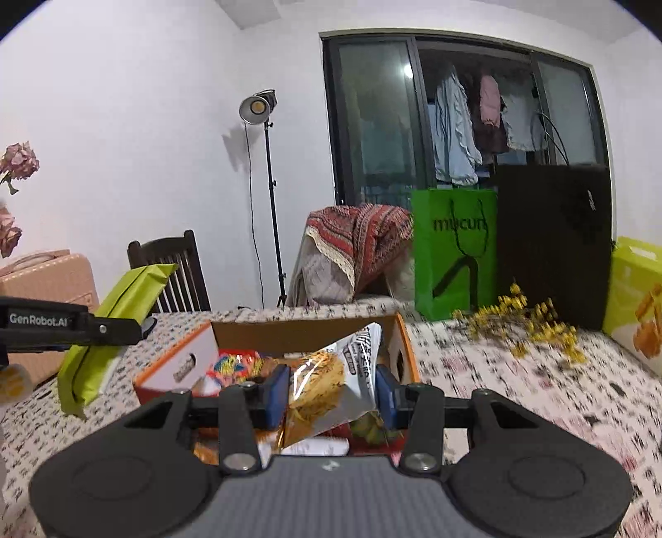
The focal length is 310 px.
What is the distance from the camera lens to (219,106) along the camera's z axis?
1368 millimetres

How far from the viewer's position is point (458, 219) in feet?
1.877

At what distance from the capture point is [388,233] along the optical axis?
1205 millimetres

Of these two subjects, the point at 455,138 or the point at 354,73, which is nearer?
the point at 354,73

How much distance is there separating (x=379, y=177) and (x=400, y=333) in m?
2.046

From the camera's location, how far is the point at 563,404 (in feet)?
0.978

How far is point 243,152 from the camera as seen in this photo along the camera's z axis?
1.673 meters

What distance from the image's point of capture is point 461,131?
2.249m

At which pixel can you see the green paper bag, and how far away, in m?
(455, 257), 0.593 m

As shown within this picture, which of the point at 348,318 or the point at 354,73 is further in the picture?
the point at 354,73

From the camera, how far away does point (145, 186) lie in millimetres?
954

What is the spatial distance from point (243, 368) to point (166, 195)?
1009mm

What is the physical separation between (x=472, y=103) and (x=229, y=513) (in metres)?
3.155

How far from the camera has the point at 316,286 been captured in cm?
126.4

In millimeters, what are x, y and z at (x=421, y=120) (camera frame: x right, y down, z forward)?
(654, -1305, 1935)

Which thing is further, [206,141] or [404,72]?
[404,72]

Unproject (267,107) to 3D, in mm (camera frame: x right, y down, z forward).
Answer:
(-382, -1113, 1532)

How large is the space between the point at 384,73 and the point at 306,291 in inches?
70.48
